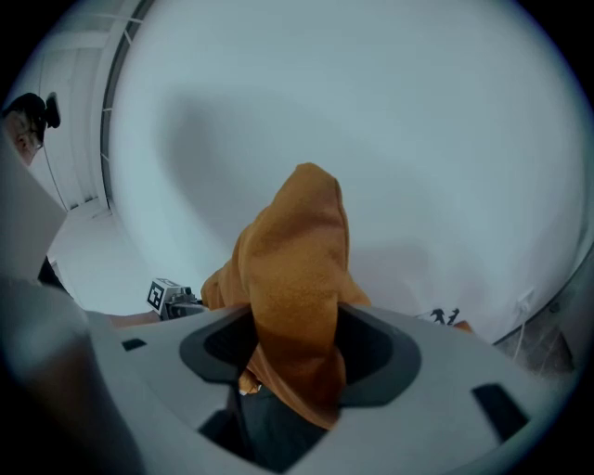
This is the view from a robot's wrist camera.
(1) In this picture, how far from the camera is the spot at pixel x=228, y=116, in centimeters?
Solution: 20
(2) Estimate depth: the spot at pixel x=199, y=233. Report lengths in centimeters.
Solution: 37
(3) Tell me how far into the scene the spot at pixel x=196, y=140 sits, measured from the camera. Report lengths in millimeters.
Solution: 246
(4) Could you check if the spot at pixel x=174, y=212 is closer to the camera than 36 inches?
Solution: yes
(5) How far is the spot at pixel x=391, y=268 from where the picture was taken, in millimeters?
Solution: 216
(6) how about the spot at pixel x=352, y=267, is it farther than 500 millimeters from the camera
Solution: no
